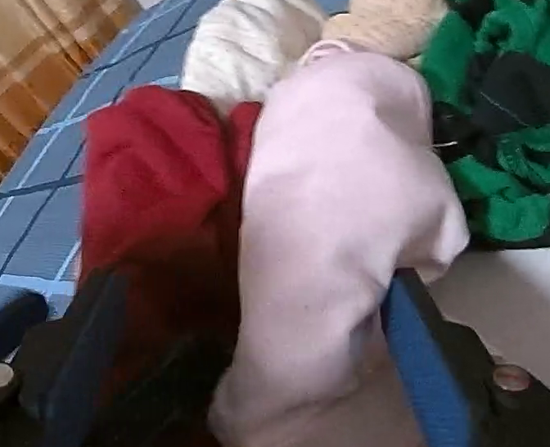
### Has the point at <414, 74> got more than 300 mm of space between it and the camera? Reply YES or NO.
NO

### How far back from the lens is the point at <394, 71> (mm)?
Approximately 127 mm.

### Find the real distance, not the image one, between the point at <96, 4> and the point at <131, 183>. Answer in mm.
Estimated: 1256 mm.

### Which one is more in the foreground, the point at <335, 265> or the point at <64, 165>?
Closer: the point at <335, 265>

### Could you estimate how far the point at <332, 326> is from the camera (mm)?
109 mm from the camera.

